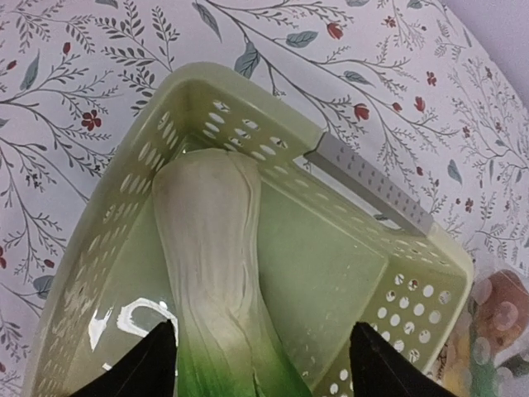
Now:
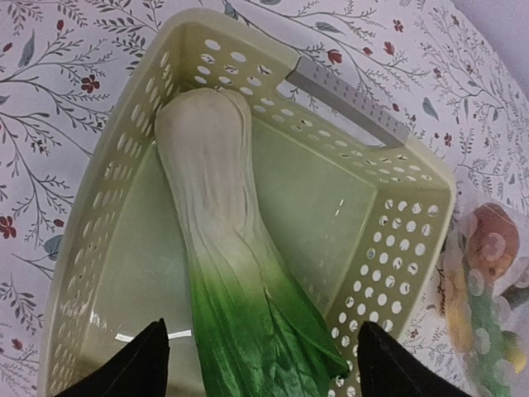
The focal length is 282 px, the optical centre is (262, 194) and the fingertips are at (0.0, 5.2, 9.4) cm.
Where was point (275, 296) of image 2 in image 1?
[263, 381]
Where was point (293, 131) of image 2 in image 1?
[305, 199]
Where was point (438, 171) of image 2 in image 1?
[456, 260]
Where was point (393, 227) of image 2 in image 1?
[400, 306]
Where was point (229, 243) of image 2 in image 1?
[221, 325]
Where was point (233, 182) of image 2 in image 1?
[232, 262]
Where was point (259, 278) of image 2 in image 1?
[250, 362]
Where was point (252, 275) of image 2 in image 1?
[243, 359]
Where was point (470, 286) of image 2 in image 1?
[475, 353]
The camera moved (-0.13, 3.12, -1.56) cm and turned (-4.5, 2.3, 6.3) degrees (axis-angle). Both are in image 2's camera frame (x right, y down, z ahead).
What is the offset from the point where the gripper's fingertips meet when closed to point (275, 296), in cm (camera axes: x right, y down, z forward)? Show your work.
Match in image 1: (263, 381)
Lens distortion: too large to triangulate
Depth ≈ 15.1 cm
Right of the camera ≈ 0.7 cm
Down from the camera ≈ 5.7 cm
From the fingertips = (right, down, depth) - fingertips = (0.7, 5.7, 15.1) - (0.0, 5.2, 9.4) = (0.7, 0.5, 5.7) cm
Between the fingers? no
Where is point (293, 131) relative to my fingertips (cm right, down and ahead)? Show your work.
Match in image 1: (305, 199)
Lens distortion: small
Corrected for the turn = (305, 199) rotated by (4.5, -2.3, -6.3) degrees = (293, 173)
Parallax in y = 173 - 131 = 42 px
Pixels from centre = 173 - 194 = -21 px
Depth = (focal length × move down - pixels from centre × move ahead) / parallax = (282 × 3.12 - (-21) × (-1.56)) / 42 = (879.84 - 32.76) / 42 = 847.08 / 42 = 20.2 cm
Right of the camera = (x - centre x) × depth / focal length = (293 - 262) × 20.2 / 282 = 2.2 cm
Down from the camera = (y - centre y) × depth / focal length = (131 - 194) × 20.2 / 282 = -4.5 cm
From the fingertips = (right, down, depth) - fingertips = (2.2, -4.5, 20.2) - (0.0, 5.2, 9.4) = (2.2, -9.7, 10.8) cm
Between the fingers? no
